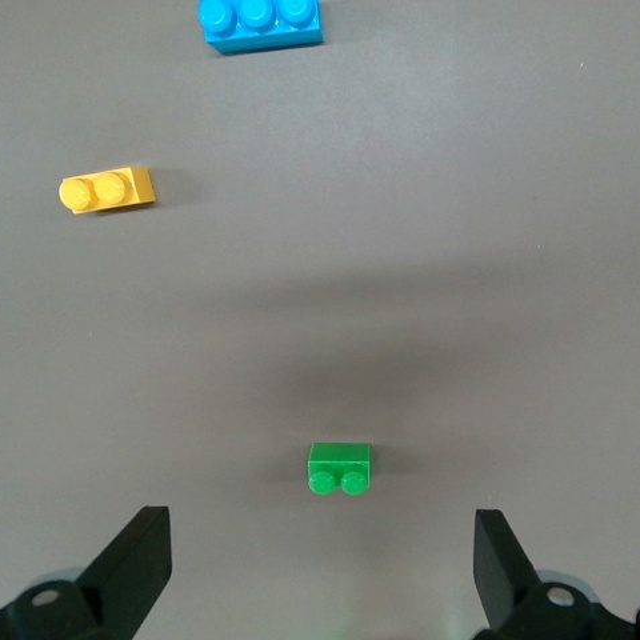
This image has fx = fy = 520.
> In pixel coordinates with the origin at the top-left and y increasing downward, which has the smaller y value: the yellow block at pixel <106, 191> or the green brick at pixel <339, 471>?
the yellow block
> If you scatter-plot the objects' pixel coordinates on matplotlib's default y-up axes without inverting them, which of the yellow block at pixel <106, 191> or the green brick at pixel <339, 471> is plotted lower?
the yellow block
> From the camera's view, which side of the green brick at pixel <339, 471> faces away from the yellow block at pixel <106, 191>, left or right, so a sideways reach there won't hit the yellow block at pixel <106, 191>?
right
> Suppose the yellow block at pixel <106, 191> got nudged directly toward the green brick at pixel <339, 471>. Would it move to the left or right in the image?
right
